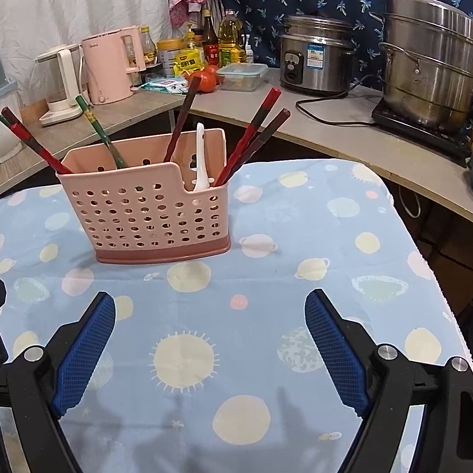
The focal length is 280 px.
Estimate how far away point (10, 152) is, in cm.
56.1
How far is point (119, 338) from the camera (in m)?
0.282
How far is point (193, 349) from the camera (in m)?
0.268
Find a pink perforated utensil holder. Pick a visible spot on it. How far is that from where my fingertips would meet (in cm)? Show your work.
Where the fingertips would meet: at (213, 300), depth ≈ 12.9 cm
Pink perforated utensil holder: at (141, 213), depth ≈ 30.8 cm
Forward = object depth − fingertip depth = 30.8 − 12.9 = 17.9 cm
Right of the fingertips ≈ -7.8 cm
Down from the fingertips ≈ -4.7 cm
Total distance = √(forward² + right² + down²) = √(17.9² + (-7.8)² + (-4.7)²) = 20.1 cm
